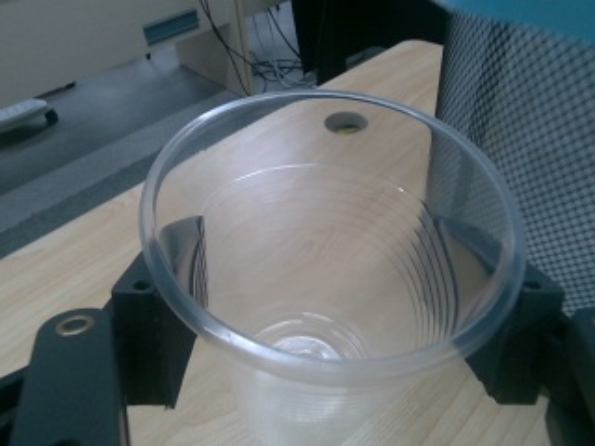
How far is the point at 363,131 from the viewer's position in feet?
0.418

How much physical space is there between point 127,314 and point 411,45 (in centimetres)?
64.3

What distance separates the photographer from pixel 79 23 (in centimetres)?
117.5

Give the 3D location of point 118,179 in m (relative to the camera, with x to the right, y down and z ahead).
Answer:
(-0.636, -0.154, 1.393)

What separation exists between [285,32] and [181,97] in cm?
62.0

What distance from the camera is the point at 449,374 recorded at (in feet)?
0.852

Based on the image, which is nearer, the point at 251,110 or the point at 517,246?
the point at 517,246

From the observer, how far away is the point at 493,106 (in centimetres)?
17.4

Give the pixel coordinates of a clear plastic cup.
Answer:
(328,279)

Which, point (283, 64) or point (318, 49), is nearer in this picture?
point (318, 49)

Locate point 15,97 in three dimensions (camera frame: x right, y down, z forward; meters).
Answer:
(-0.851, -0.379, 1.165)

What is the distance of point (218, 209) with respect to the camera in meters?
0.130

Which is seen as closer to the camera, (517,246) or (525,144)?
(517,246)

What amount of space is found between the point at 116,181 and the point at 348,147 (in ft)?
4.639

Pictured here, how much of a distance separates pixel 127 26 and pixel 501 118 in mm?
1407

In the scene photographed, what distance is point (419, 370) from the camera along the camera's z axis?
62mm

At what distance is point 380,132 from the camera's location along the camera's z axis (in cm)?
12.4

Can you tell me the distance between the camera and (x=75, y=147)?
1.549 meters
